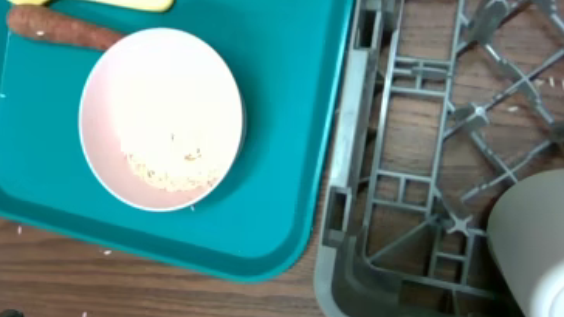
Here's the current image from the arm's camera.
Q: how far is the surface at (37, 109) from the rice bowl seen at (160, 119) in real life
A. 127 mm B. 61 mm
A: A
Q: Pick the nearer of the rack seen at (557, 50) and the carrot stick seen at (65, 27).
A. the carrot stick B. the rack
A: B
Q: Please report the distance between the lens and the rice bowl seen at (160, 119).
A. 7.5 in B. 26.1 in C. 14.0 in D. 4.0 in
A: C
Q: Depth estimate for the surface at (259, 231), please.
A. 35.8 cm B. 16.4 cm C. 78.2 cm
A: A
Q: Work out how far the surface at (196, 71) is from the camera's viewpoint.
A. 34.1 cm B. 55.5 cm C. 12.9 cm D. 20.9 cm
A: A
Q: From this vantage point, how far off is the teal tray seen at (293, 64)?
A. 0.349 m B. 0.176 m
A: A
